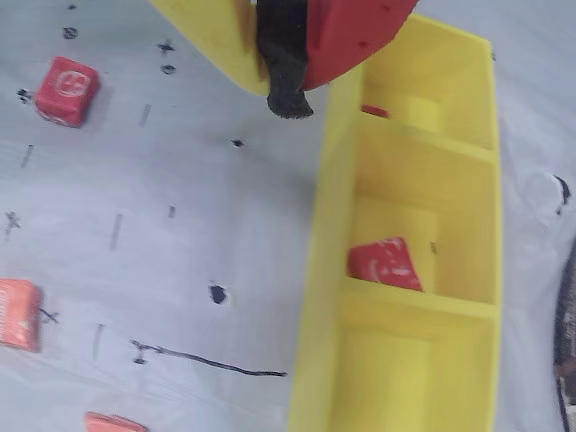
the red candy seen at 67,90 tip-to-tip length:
4.9cm
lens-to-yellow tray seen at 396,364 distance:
19.8cm
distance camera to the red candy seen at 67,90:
18.2cm
